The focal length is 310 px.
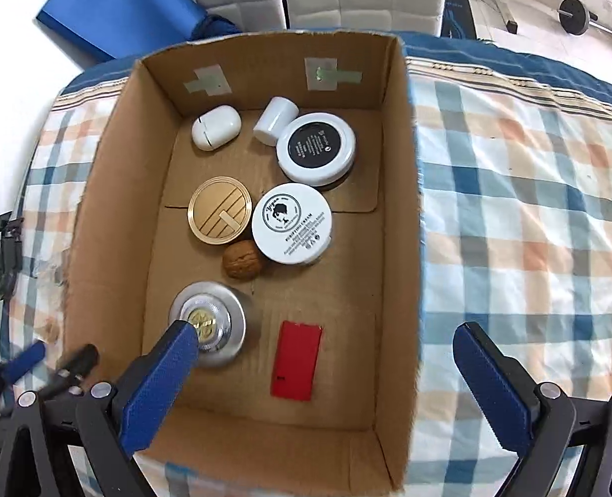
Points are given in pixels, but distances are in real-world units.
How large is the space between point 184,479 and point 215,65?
448 millimetres

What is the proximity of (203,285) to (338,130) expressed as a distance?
18.6 centimetres

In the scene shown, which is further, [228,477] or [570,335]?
[570,335]

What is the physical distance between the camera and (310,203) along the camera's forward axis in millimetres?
258

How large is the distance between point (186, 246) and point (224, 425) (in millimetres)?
182

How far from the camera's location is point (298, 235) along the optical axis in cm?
25.7

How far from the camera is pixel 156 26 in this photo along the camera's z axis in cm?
58.7

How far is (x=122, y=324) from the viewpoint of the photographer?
0.26 meters

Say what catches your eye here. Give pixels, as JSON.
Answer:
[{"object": "cardboard box", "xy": [396, 246]}]

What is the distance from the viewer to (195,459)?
175 mm

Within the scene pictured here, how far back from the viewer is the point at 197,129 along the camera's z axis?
0.31 meters

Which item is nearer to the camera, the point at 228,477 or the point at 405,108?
the point at 228,477

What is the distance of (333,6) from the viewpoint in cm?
59.1

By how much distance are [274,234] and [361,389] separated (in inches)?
6.27

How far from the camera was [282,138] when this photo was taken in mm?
288

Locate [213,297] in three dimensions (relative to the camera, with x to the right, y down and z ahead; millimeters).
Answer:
(-74, 39, 236)

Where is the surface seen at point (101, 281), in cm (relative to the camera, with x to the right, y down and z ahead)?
(-18.4, 3.1, 23.2)
